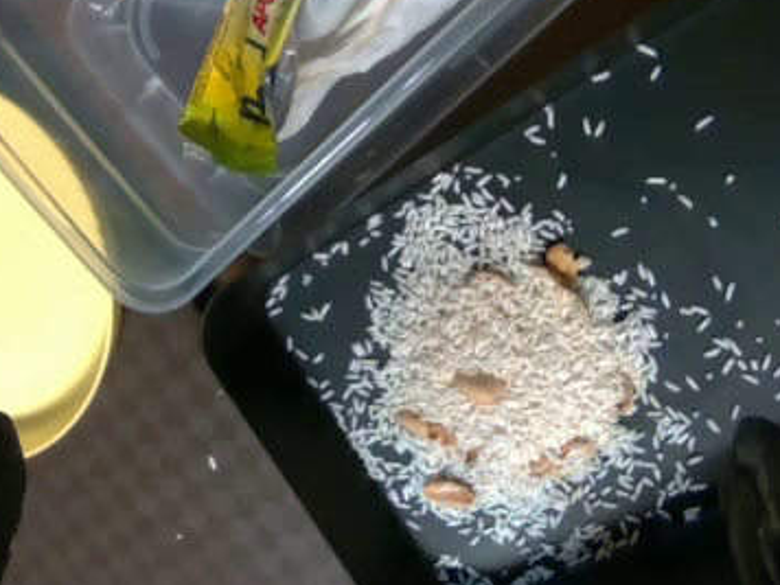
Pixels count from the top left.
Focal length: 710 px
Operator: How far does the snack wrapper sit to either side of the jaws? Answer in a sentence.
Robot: Seen from the wrist camera, the snack wrapper is offset from the fingertips by 1.9 in left.
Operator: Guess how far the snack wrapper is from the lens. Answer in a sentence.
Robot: The snack wrapper is at a depth of 9.5 in.
